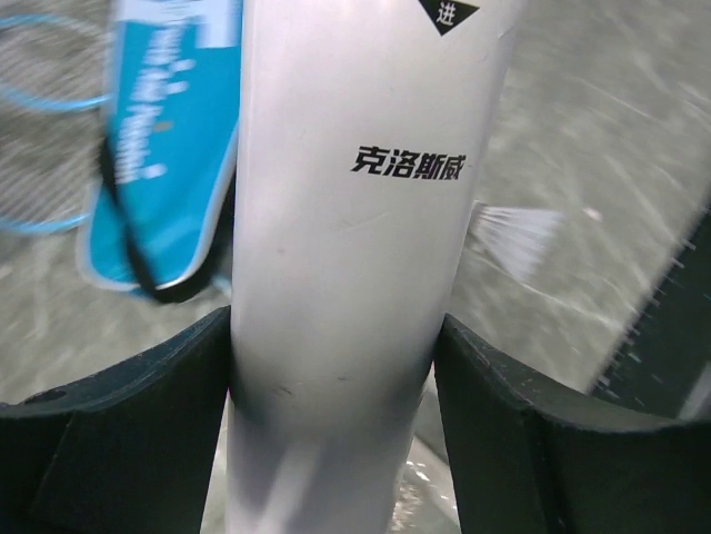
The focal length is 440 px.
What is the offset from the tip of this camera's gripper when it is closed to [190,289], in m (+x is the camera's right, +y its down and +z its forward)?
(-0.114, -0.003, 0.170)

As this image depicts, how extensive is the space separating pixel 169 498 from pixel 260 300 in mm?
48

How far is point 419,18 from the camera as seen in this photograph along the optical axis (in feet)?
0.28

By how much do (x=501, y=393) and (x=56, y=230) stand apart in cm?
39.9

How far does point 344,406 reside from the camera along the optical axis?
0.11m

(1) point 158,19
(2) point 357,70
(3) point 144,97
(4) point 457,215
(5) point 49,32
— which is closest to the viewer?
(2) point 357,70

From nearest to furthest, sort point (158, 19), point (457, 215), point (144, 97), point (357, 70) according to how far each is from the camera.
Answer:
1. point (357, 70)
2. point (457, 215)
3. point (144, 97)
4. point (158, 19)

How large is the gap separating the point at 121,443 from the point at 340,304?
0.05m

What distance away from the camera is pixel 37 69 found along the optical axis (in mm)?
396

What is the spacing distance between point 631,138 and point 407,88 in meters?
0.40

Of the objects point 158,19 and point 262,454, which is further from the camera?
point 158,19

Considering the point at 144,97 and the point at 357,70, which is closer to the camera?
the point at 357,70

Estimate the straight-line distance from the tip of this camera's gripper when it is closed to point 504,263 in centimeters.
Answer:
25.1

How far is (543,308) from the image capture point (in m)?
0.35

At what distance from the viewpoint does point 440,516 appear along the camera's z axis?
1.022ft

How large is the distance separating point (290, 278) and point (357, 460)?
55 millimetres

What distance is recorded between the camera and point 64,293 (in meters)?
0.35

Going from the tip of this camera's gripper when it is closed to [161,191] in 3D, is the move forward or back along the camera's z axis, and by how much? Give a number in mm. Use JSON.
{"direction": "forward", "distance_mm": 182}

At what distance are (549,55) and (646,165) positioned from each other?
138 millimetres

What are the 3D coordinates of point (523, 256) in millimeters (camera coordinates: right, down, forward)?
(142, -11, 363)

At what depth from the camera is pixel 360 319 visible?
0.342 feet

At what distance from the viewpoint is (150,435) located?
0.282 feet

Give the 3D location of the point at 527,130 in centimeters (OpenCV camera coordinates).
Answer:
(15.8, -12.7, 39.4)

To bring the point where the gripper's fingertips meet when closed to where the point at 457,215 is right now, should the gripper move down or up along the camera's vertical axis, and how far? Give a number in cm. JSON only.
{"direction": "up", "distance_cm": 3.1}

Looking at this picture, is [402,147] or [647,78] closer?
[402,147]

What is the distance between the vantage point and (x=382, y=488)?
0.424ft

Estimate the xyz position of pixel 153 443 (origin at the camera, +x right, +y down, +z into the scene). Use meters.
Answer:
(-0.041, 0.035, 0.088)
